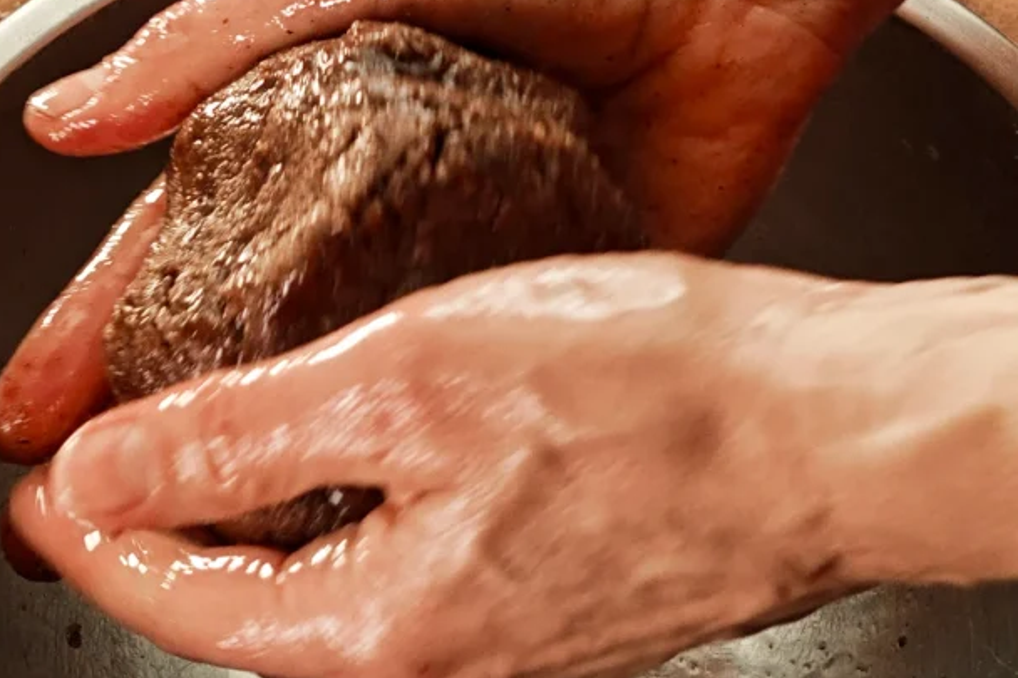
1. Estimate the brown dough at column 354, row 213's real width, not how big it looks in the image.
100 mm
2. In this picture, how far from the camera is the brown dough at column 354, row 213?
489 mm
